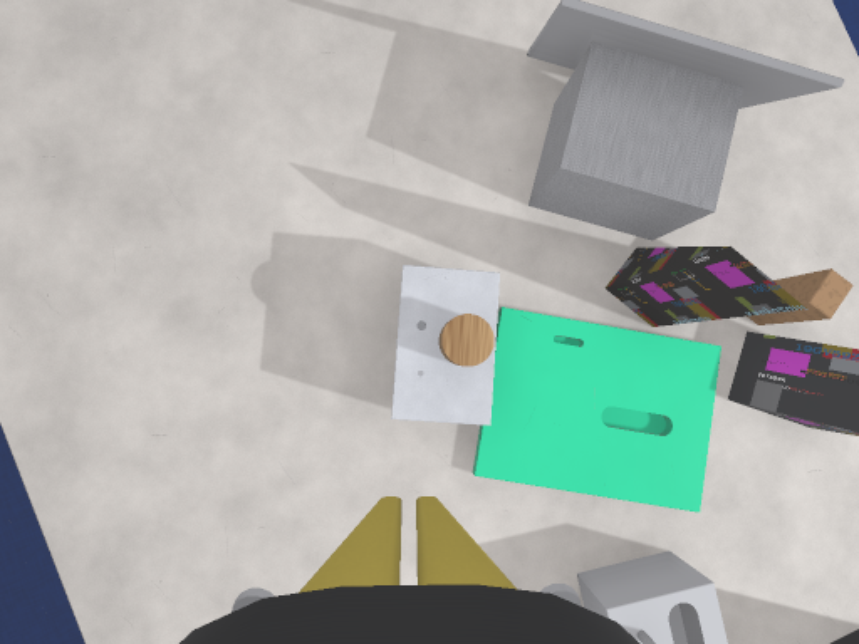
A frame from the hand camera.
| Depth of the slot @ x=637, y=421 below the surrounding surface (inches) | 0.4 |
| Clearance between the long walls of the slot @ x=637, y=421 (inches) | 0.6 |
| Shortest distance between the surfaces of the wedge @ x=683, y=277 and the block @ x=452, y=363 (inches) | 3.9 |
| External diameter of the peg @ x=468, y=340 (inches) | 1.3 |
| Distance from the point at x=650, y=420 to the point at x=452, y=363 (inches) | 7.3 |
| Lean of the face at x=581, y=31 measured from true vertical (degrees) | 20 |
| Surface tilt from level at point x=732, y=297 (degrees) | 90 |
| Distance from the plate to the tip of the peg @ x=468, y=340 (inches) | 1.0 |
